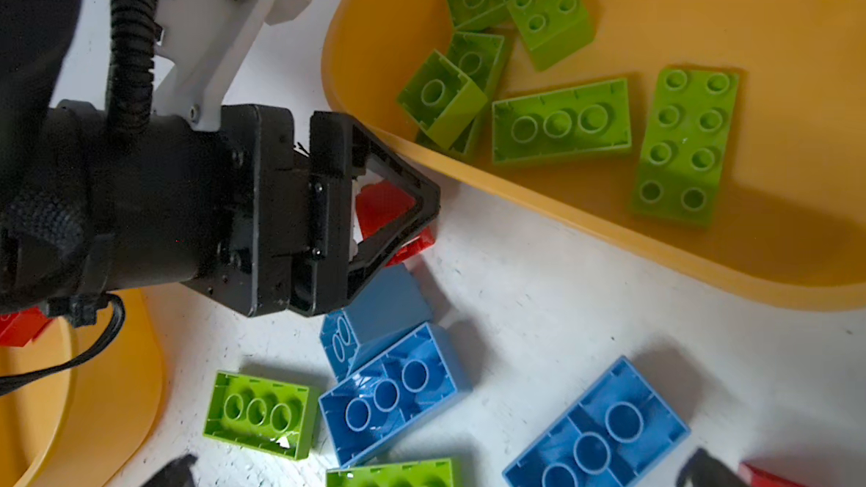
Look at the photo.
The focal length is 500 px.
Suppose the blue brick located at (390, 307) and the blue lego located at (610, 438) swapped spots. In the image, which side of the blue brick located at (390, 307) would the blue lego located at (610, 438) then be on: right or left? left
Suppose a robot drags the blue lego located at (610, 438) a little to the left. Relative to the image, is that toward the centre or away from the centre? toward the centre
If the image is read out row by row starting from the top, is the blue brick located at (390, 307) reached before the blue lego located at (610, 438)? yes
